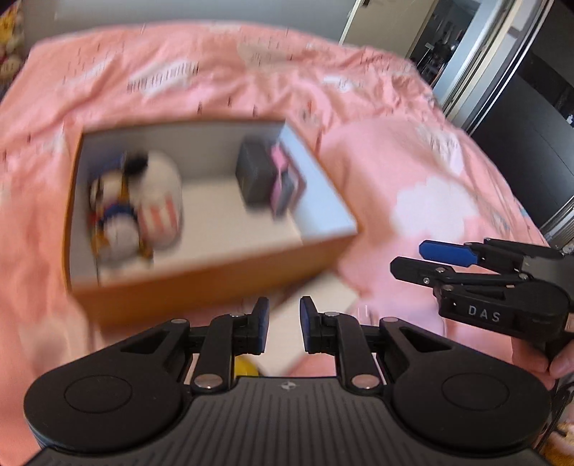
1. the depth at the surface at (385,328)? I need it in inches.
About 3.5 inches
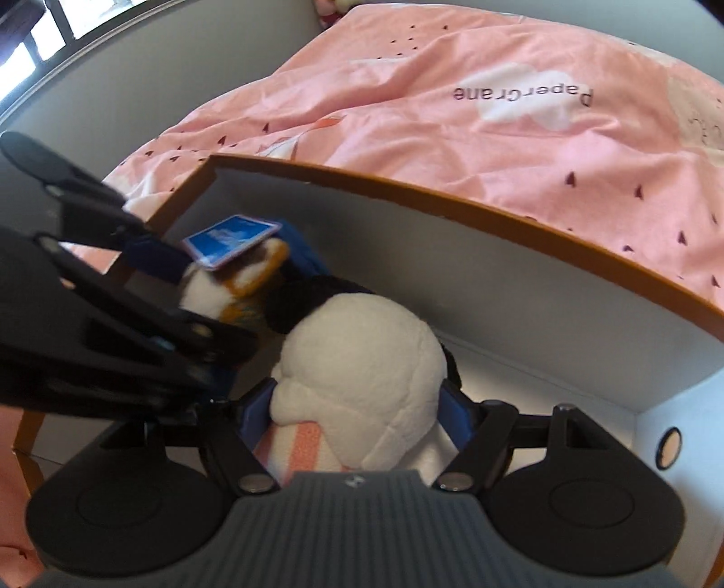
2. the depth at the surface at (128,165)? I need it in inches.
About 14.6 inches
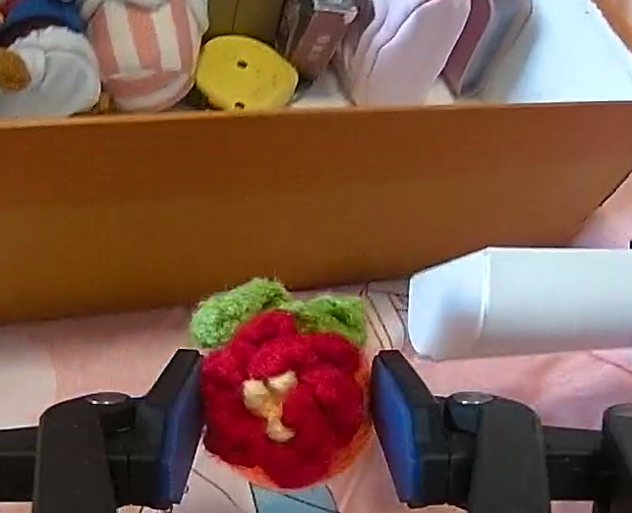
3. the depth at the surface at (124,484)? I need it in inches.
About 3.9 inches
